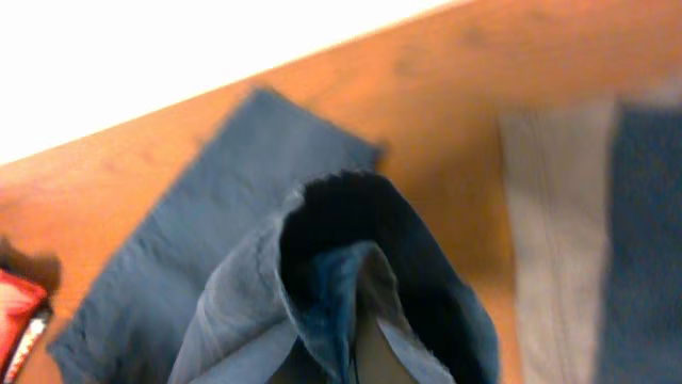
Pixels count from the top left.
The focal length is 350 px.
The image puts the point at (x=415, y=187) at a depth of 38.7cm.
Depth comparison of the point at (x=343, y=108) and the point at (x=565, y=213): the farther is the point at (x=343, y=108).
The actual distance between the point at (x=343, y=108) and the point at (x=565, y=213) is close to 28.0cm.
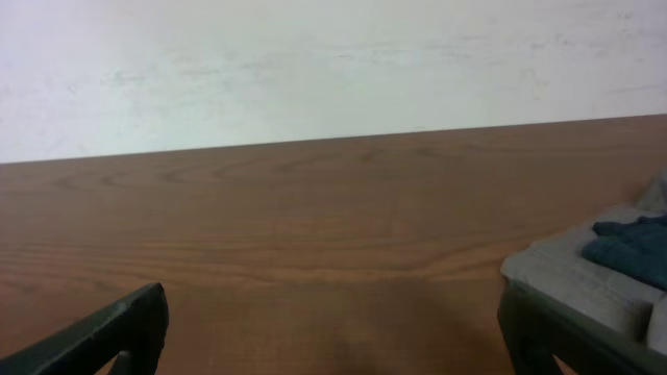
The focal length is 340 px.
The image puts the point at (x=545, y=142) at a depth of 51.1cm.
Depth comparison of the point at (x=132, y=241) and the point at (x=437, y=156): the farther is the point at (x=437, y=156).
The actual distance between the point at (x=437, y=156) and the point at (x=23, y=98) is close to 74.4cm.
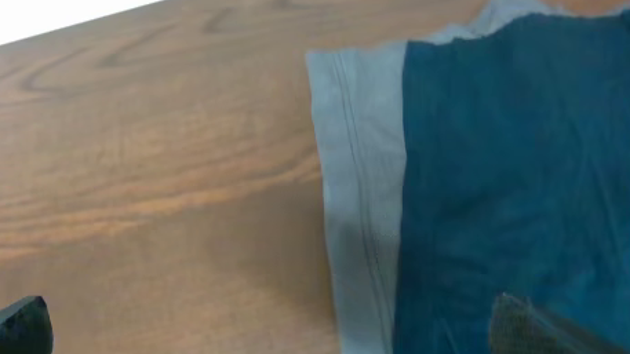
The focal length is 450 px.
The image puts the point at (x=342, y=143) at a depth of 41.8cm.
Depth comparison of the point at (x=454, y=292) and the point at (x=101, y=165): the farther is the point at (x=101, y=165).
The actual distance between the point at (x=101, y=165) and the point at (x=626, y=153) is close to 45.9cm.
